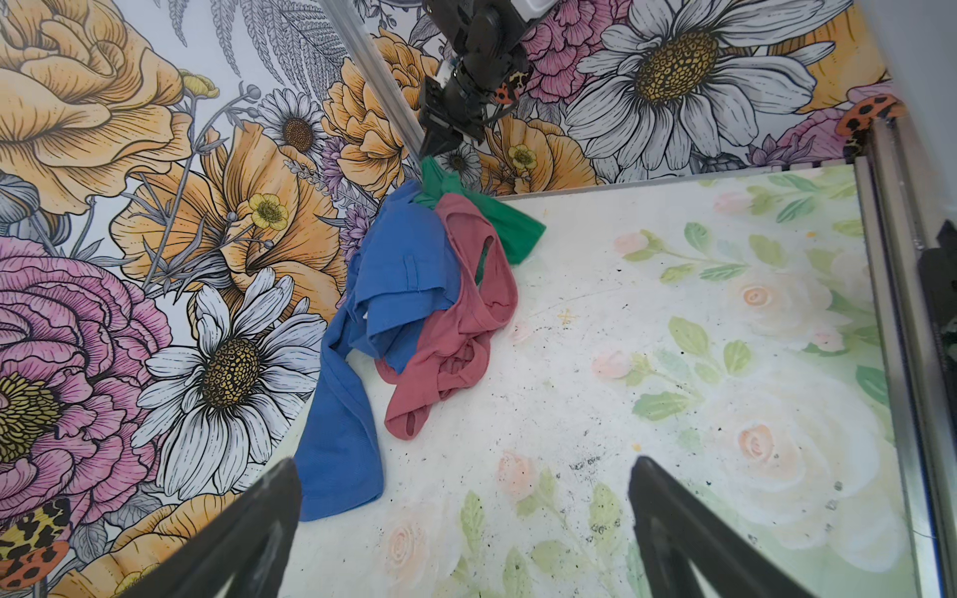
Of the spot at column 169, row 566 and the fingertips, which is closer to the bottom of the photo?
the spot at column 169, row 566
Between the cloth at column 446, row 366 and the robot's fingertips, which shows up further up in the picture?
the cloth at column 446, row 366
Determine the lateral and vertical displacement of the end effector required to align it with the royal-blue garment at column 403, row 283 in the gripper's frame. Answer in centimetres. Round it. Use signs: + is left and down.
(+8, +11)
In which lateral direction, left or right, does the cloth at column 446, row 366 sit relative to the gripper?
left
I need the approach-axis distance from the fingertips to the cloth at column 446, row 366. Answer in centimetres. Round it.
31
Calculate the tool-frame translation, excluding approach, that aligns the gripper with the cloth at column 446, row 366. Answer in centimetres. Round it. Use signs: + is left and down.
(+2, +21)
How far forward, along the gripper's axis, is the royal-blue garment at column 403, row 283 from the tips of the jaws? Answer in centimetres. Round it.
35
